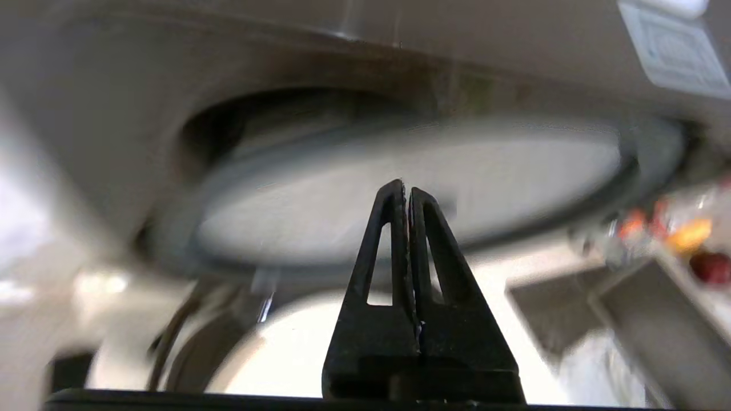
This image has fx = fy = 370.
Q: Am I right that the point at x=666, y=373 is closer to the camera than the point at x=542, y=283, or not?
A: No
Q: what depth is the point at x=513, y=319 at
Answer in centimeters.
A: 57.5 cm
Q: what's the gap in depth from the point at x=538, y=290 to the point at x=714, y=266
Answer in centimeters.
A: 13.8 cm
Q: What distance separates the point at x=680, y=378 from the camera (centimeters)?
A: 81.0 cm
